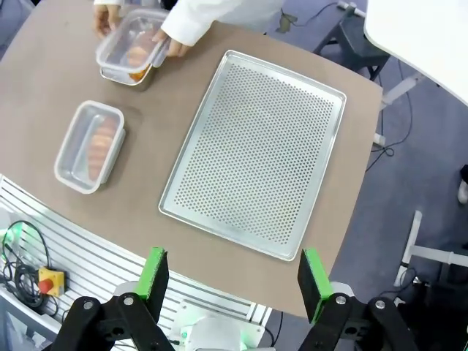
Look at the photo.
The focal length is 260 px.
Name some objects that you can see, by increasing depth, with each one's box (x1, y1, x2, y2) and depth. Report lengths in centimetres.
1. perforated metal tray: [159, 50, 346, 260], 56.1 cm
2. white table: [0, 174, 272, 340], 67.0 cm
3. dark gray stool: [313, 6, 390, 80], 109.6 cm

